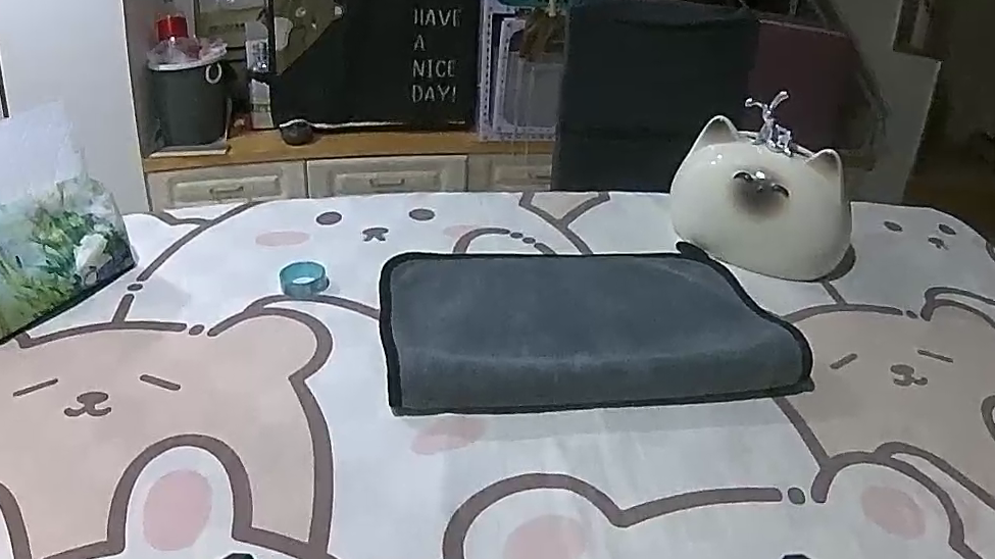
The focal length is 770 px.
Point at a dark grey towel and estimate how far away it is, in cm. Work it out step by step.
Location: (588, 335)
Endpoints: (381, 334), (799, 334)
Apparent size = 799 - 381 = 418 px
Physical size ~ 29.9 cm
Depth = focal length * physical size / apparent size = 770 * 29.9 / 418 = 55.1 cm
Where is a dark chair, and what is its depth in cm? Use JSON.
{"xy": [657, 89], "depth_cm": 132.1}
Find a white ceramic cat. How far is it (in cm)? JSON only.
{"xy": [762, 207], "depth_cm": 63.7}
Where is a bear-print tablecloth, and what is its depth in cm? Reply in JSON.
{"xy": [132, 414], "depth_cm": 46.6}
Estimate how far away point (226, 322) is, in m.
0.554
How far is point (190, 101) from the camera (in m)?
2.013
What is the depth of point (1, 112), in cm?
182.5
